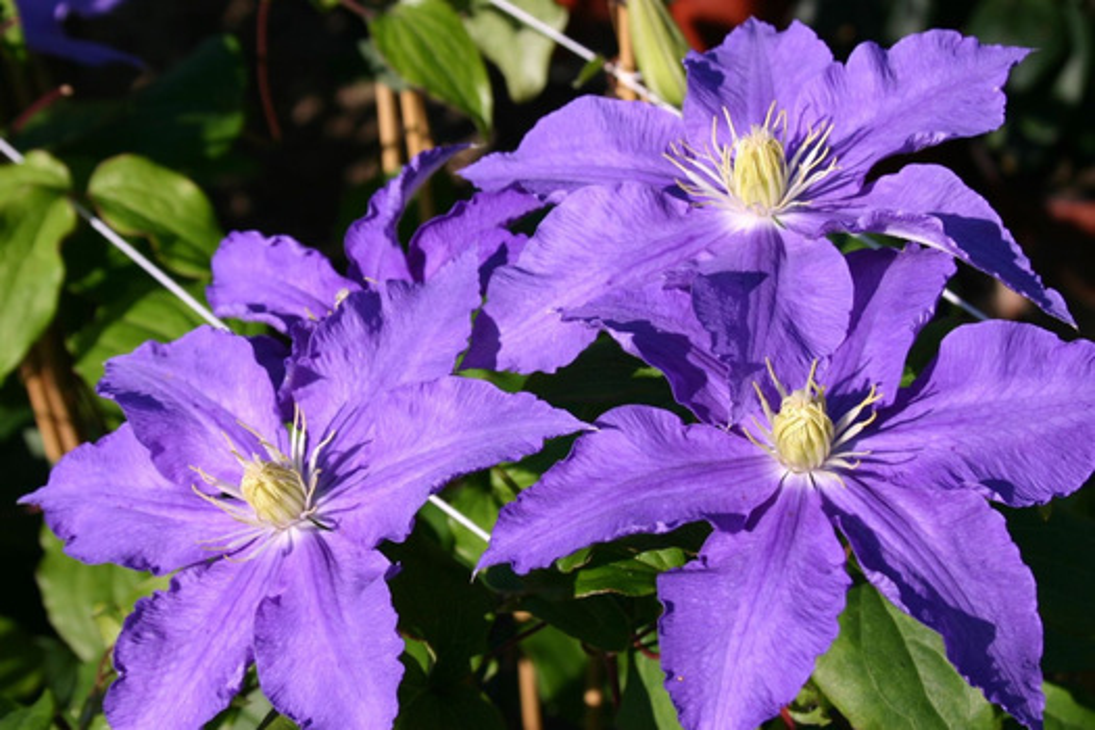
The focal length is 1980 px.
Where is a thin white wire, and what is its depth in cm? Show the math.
Position in the image: (945, 290)
Opposite edges: (860, 234), (987, 320)
Apparent size = sqrt((987 - 860)^2 + (320 - 234)^2) = 153 px
Actual size ≈ 3.9 cm
Distance = focal length * actual size / apparent size = 1980 * 3.9 / 153 = 50.5 cm
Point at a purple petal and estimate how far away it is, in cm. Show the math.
Position in the image: (630, 487)
Opposite edges: (495, 528), (762, 451)
Apparent size = sqrt((762 - 495)^2 + (528 - 451)^2) = 278 px
Actual size ≈ 5.9 cm
Distance = focal length * actual size / apparent size = 1980 * 5.9 / 278 = 42.0 cm
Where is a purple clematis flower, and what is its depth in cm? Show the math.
Position in the image: (747, 180)
Opposite edges: (497, 272), (1002, 109)
Apparent size = sqrt((1002 - 497)^2 + (272 - 109)^2) = 531 px
Actual size ≈ 12.5 cm
Distance = focal length * actual size / apparent size = 1980 * 12.5 / 531 = 46.6 cm
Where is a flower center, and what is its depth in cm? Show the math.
Position in the image: (753, 167)
Opposite edges: (678, 180), (835, 159)
Apparent size = sqrt((835 - 678)^2 + (180 - 159)^2) = 158 px
Actual size ≈ 3.7 cm
Distance = focal length * actual size / apparent size = 1980 * 3.7 / 158 = 46.4 cm
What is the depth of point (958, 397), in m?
0.434
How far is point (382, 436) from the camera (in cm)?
44.6
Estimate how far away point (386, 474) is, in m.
0.442
